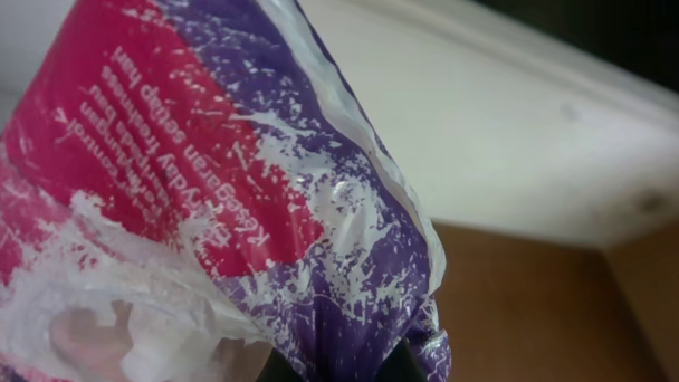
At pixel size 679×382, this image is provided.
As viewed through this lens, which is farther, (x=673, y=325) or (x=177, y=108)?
(x=673, y=325)

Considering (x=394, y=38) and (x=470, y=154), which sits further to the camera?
(x=470, y=154)

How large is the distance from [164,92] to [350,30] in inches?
14.24

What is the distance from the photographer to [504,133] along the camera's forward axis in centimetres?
54.7

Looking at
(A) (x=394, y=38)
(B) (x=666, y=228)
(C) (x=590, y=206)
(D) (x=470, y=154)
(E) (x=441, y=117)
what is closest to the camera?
(A) (x=394, y=38)

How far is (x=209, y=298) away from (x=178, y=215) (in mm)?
18

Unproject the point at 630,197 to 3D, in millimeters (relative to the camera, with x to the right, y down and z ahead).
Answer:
(615, 13, 747)

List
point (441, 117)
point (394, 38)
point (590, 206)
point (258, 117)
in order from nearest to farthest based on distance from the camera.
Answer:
point (258, 117), point (394, 38), point (441, 117), point (590, 206)

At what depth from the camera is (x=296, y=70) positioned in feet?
0.204

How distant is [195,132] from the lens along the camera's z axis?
64 mm

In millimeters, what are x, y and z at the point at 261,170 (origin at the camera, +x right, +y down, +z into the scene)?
(-13, -3, 62)

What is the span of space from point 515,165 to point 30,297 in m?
0.661

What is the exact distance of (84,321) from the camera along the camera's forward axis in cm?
7.8

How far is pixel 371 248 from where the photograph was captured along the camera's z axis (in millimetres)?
65

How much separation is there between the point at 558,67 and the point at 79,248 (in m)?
0.539

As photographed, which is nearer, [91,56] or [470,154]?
[91,56]

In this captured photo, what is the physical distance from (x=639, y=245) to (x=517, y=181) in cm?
54.2

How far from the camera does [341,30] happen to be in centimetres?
38.8

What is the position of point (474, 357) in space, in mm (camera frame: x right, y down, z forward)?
(235, 292, 622)

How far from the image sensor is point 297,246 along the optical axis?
2.50 inches

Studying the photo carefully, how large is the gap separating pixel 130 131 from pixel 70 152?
0.056 feet

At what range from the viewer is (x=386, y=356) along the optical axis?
0.216 feet

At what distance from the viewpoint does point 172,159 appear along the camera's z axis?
2.57 inches
